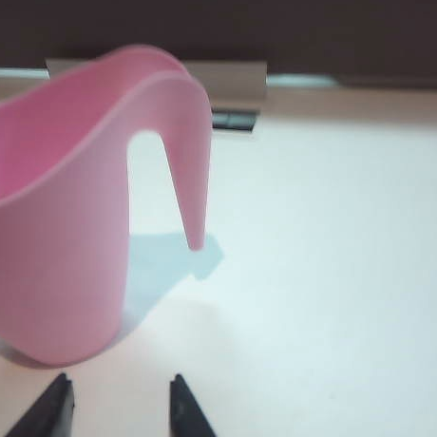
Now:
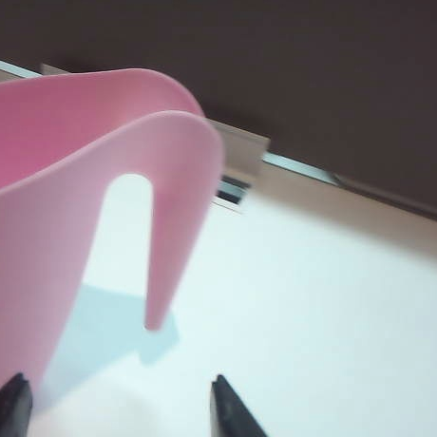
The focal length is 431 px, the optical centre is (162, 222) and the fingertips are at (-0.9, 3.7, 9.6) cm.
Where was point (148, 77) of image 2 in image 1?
[136, 55]
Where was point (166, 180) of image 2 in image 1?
[170, 131]
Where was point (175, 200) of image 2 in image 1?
[181, 142]
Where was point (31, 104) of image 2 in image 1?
[54, 103]
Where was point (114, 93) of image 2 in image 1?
[113, 75]
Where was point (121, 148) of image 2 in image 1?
[128, 115]
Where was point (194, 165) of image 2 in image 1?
[187, 112]
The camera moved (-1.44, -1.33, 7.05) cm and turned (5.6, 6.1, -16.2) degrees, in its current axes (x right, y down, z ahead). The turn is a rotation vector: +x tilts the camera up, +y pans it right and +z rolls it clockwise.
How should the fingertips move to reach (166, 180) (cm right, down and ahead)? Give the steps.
In image 1: (170, 131)
Lens distortion: small
Corrected for the turn = (170, 131) rotated by (-5.6, -6.1, 16.2) degrees = (144, 173)
Disparity in x = 144 - 166 = -22 px
Pixels from centre = 144 - 162 = -18 px
Depth = (focal length * move right - pixels from centre * move ahead) / disparity = (431 * (-1.44) - (-18) * 7.05) / (-22) = (-620.64 - (-126.9)) / (-22) = -493.74 / (-22) = 22.4 cm
Right of the camera = (x - centre x) * depth / focal length = (166 - 162) * 22.4 / 431 = 0.2 cm
Down from the camera = (y - centre y) * depth / focal length = (180 - 222) * 22.4 / 431 = -2.2 cm
Offset = (right, down, depth) - fingertips = (0.2, -2.2, 22.4) - (-0.9, 3.7, 9.6) = (1.1, -5.9, 12.8) cm
Would the fingertips close on that exact spot? no
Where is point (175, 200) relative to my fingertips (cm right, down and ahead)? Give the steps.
In image 1: (181, 142)
Lens distortion: small
Corrected for the turn = (181, 142) rotated by (-5.6, -6.1, 16.2) degrees = (151, 186)
Disparity in x = 151 - 175 = -24 px
Pixels from centre = 151 - 162 = -11 px
Depth = (focal length * move right - pixels from centre * move ahead) / disparity = (431 * (-1.44) - (-11) * 7.05) / (-24) = (-620.64 - (-77.55)) / (-24) = -543.09 / (-24) = 22.6 cm
Right of the camera = (x - centre x) * depth / focal length = (175 - 162) * 22.6 / 431 = 0.7 cm
Down from the camera = (y - centre y) * depth / focal length = (200 - 222) * 22.6 / 431 = -1.2 cm
Offset = (right, down, depth) - fingertips = (0.7, -1.2, 22.6) - (-0.9, 3.7, 9.6) = (1.6, -4.9, 13.0) cm
Would the fingertips close on that exact spot? no
